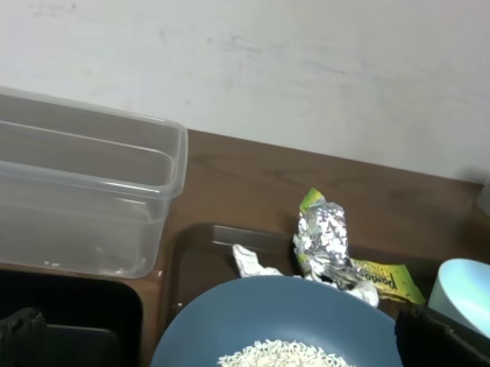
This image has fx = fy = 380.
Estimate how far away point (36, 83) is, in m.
0.561
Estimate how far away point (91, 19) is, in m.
0.522
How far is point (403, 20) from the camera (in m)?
0.550
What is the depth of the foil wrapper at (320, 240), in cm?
38.0
